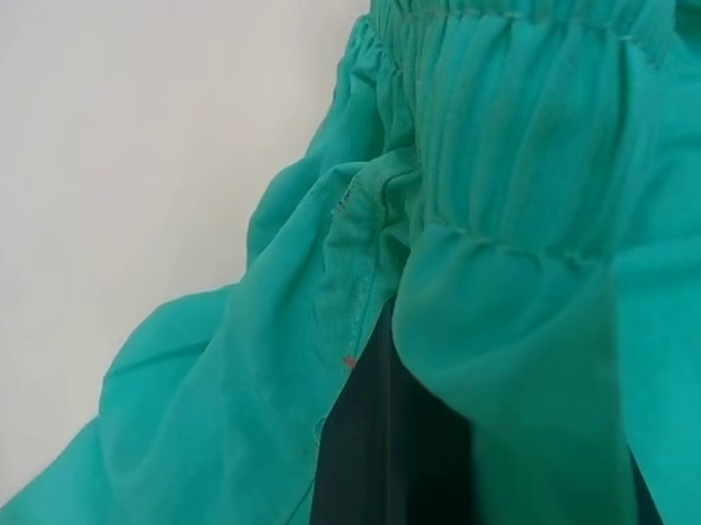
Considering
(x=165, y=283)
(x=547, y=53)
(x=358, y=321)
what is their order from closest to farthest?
(x=547, y=53) < (x=358, y=321) < (x=165, y=283)

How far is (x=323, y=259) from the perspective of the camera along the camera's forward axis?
0.364 feet

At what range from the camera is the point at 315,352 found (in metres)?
0.105

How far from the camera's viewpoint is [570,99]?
0.182 feet

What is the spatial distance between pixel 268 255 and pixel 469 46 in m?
0.065

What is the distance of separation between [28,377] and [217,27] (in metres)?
0.157

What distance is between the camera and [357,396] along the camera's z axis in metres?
0.067

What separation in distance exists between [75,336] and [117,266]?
25 mm

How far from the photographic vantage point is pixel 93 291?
0.196 m

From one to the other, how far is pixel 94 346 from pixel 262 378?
0.100 m

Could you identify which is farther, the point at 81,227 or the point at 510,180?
the point at 81,227

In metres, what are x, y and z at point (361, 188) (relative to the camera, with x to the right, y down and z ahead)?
(0.002, -0.013, 0.102)

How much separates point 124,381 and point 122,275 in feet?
0.212

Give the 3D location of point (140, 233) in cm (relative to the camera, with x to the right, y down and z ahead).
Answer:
(-7.1, -1.0, 20.3)

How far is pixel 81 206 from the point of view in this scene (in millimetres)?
217

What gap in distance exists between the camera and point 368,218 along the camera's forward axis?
0.100m

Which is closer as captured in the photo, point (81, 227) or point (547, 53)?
point (547, 53)

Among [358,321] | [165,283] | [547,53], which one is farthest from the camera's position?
[165,283]

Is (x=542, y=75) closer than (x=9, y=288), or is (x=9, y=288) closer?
(x=542, y=75)

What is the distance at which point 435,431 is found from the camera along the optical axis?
0.208 ft

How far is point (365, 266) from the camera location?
0.100 m

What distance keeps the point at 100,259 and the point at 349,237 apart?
0.422 ft

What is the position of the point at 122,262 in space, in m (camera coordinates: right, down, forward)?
(-0.075, 0.000, 0.198)
